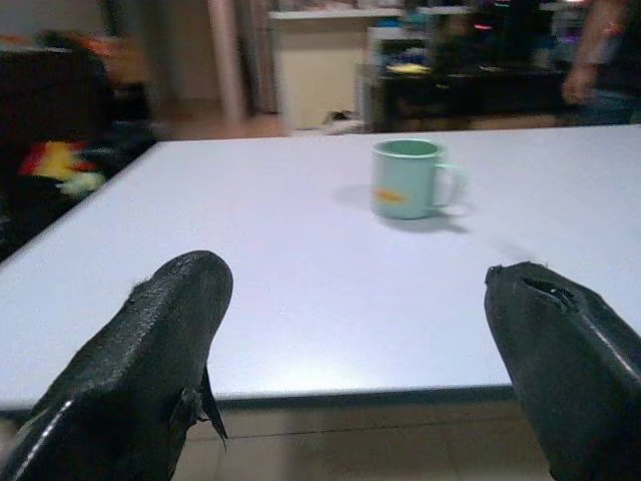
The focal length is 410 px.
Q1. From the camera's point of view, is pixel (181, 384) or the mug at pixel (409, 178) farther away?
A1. the mug at pixel (409, 178)

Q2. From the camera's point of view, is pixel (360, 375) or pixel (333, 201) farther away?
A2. pixel (333, 201)

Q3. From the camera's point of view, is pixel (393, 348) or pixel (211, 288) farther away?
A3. pixel (393, 348)

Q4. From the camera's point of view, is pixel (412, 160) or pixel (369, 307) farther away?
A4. pixel (412, 160)

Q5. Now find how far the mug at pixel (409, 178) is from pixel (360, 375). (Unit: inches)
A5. 10.3 inches

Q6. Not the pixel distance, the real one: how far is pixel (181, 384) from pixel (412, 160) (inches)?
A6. 16.6 inches

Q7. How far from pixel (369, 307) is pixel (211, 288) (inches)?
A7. 10.7 inches

